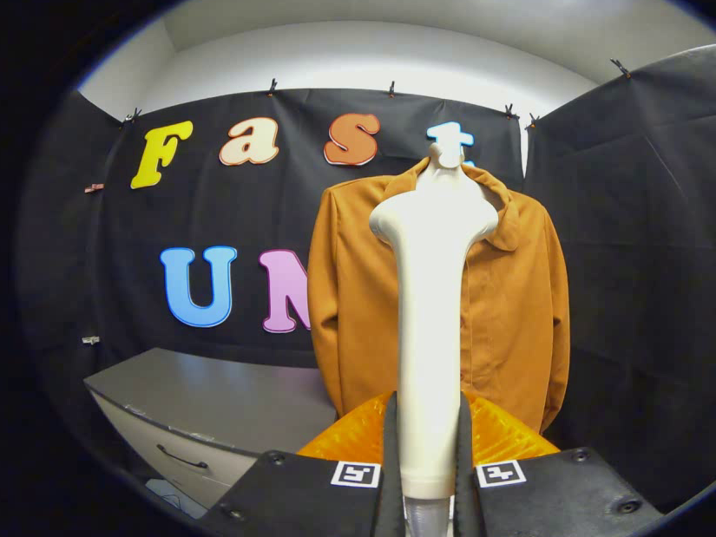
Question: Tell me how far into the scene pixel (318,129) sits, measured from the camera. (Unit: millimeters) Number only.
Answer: 957

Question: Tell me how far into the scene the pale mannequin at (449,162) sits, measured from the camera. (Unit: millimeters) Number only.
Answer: 434

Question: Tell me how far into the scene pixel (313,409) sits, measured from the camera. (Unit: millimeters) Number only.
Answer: 395

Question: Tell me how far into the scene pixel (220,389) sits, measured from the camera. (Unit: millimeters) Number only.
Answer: 437

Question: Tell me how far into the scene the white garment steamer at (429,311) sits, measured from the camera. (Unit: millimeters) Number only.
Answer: 127

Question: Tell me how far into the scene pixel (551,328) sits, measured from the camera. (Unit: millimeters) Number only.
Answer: 392

